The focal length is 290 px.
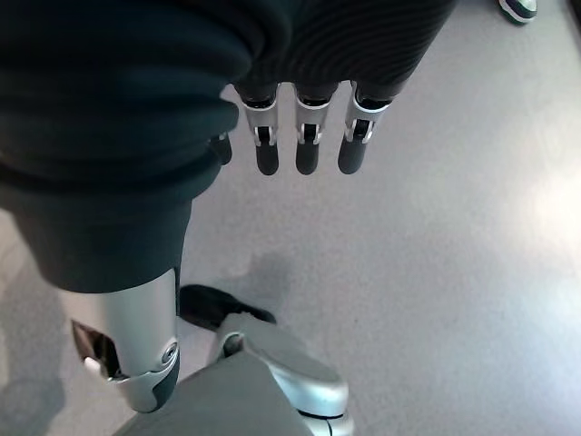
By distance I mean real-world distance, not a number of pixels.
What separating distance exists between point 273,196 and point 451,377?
0.51m

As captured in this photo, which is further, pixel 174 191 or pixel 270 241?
pixel 270 241

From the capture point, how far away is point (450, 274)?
61.9 cm

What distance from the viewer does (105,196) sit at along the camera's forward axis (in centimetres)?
6.5

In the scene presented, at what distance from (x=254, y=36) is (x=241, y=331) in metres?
0.28

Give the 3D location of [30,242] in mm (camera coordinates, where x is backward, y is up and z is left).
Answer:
(-74, -3, 64)

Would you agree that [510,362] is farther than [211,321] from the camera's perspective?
Yes

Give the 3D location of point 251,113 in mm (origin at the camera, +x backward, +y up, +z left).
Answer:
(-151, 63, 14)

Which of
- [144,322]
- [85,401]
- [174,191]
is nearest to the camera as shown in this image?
[174,191]

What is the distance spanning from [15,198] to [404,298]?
2.086ft

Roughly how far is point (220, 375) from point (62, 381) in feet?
1.38

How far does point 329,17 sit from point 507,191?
81.4cm

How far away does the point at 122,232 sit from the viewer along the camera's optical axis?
0.07 meters

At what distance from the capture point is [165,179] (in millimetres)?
69

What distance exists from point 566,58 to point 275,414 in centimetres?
122.6

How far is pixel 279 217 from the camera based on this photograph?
1.970ft

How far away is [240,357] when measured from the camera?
0.25m

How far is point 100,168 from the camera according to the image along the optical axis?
0.06 m

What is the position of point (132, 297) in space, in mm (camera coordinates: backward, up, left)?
(-91, -21, 46)

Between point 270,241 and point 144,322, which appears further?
point 270,241

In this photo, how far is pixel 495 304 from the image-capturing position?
61.7 centimetres

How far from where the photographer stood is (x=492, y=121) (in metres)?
0.73

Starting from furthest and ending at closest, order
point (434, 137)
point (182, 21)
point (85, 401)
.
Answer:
point (434, 137) → point (85, 401) → point (182, 21)
